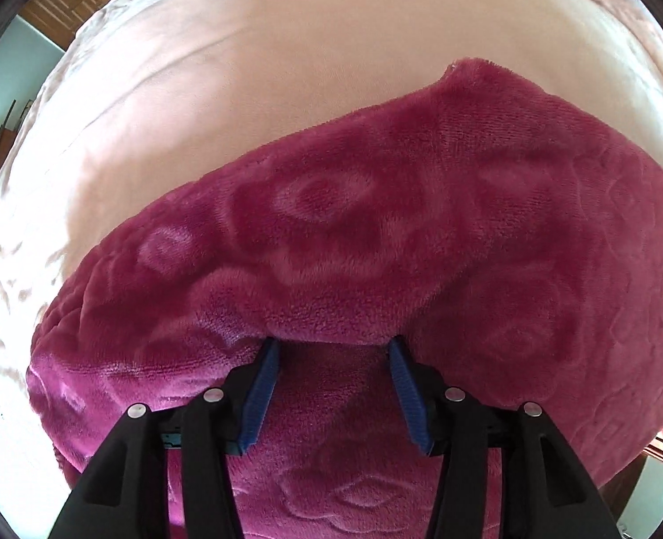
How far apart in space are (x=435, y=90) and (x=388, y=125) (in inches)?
1.21

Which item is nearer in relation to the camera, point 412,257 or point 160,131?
point 412,257

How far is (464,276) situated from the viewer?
0.349ft

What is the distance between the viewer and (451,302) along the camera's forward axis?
0.11 m

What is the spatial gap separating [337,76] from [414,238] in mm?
106

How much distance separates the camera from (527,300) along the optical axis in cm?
10.1

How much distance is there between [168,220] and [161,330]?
0.175 ft

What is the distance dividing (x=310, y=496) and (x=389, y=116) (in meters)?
0.19

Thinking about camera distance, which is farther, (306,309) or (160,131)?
(160,131)

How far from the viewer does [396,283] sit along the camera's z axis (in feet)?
0.34

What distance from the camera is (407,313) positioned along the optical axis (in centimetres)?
10.4

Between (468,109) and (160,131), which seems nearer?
(468,109)

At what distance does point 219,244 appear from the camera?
4.48 inches

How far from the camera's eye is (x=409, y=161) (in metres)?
0.10

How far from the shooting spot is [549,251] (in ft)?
0.33

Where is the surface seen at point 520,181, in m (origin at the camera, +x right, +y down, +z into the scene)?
(0.087, -0.041, 0.099)

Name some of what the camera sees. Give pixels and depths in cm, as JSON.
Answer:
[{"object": "magenta fleece pants", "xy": [382, 224], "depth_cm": 10.5}, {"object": "peach blanket", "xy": [249, 91], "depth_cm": 13.6}]

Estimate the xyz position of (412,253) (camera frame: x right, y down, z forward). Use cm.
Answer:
(3.2, -0.6, 10.3)
